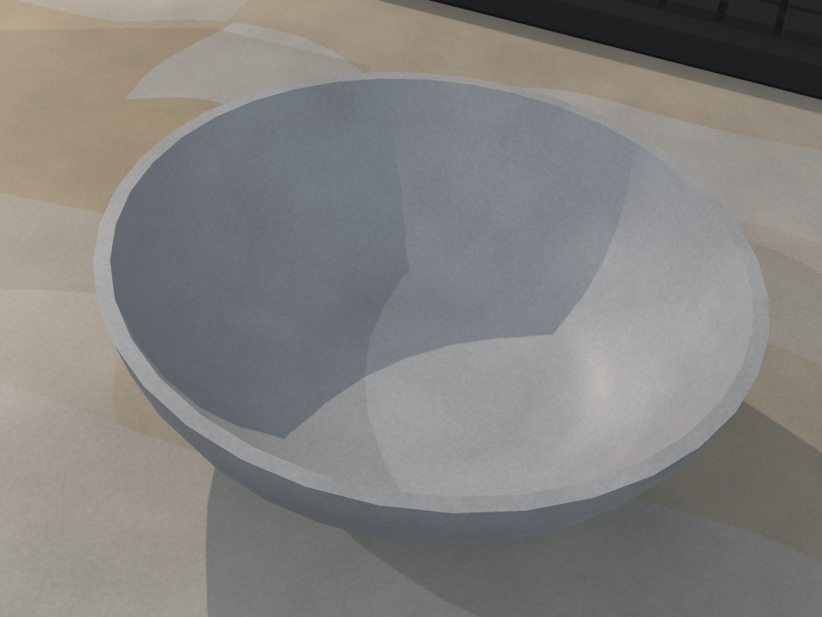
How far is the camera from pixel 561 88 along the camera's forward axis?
0.330 meters

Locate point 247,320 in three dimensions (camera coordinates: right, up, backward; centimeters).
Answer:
(-3.6, -0.3, -22.9)

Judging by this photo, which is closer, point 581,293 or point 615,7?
point 581,293

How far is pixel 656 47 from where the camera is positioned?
346mm

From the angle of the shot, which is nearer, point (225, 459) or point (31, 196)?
point (225, 459)

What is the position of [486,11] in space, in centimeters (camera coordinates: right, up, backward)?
(2.6, 10.2, -36.0)

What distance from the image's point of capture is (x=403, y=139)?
0.252m

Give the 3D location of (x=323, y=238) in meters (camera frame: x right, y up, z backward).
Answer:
(-0.021, 0.016, -0.248)

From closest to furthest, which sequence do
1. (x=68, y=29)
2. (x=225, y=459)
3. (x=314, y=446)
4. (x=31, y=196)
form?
(x=225, y=459) < (x=314, y=446) < (x=31, y=196) < (x=68, y=29)

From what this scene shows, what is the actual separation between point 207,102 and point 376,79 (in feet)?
0.263

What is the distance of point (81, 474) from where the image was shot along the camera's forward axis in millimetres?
205

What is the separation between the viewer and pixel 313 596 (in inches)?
7.46

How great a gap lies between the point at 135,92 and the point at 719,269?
0.179 meters

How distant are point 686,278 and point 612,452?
4.4 centimetres

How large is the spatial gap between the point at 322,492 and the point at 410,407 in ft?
0.212

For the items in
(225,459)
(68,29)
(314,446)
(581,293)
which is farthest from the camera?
(68,29)

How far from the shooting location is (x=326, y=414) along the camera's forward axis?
0.216 metres

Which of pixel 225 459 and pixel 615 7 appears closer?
pixel 225 459

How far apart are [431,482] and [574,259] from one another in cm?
6.9

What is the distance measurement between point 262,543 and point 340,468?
0.069ft

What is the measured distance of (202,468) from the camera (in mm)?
209

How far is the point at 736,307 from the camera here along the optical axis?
0.204 meters

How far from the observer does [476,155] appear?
0.253 m
